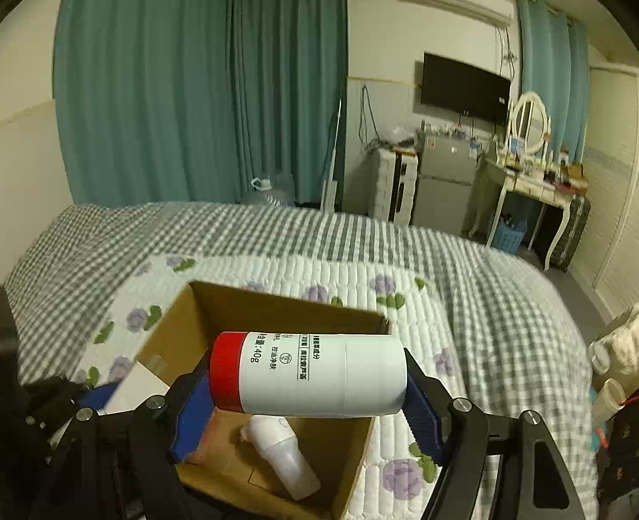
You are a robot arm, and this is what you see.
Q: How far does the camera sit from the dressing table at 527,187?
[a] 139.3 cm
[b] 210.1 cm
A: [a] 139.3 cm
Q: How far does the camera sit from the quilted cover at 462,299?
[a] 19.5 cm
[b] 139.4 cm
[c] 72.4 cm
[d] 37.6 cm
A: [d] 37.6 cm
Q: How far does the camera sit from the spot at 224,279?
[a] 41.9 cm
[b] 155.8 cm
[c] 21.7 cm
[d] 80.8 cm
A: [a] 41.9 cm
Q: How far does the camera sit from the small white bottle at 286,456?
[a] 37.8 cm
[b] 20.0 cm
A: [b] 20.0 cm
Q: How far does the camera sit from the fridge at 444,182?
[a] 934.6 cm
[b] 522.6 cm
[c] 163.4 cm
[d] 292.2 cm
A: [c] 163.4 cm
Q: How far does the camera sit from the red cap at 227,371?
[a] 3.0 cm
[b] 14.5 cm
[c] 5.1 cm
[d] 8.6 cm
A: [d] 8.6 cm
